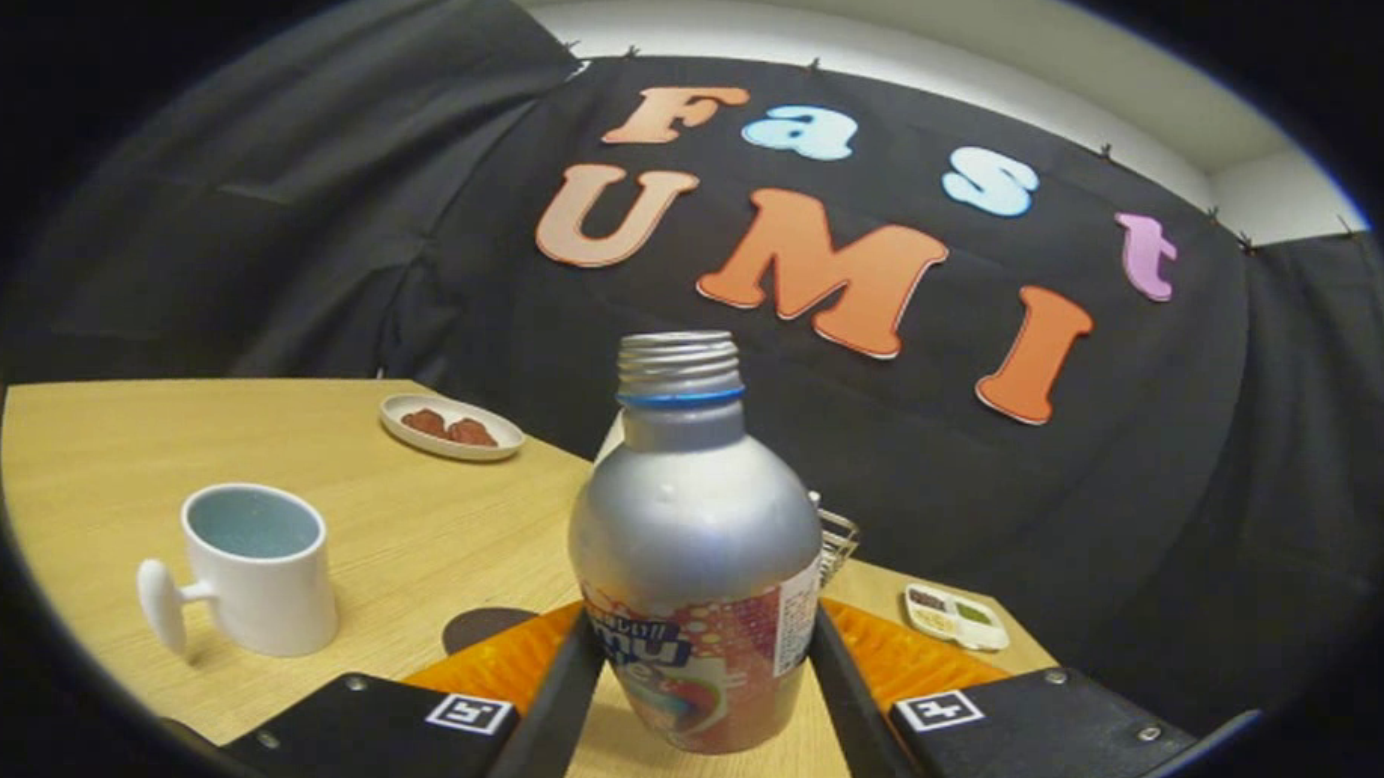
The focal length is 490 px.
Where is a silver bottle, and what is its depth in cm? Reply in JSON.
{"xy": [695, 551], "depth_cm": 10.1}
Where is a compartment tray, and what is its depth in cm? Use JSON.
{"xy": [955, 617], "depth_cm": 58.2}
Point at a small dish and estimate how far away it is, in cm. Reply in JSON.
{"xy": [451, 427], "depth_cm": 63.5}
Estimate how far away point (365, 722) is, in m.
0.062
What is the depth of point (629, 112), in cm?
81.3
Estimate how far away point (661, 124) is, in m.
0.802
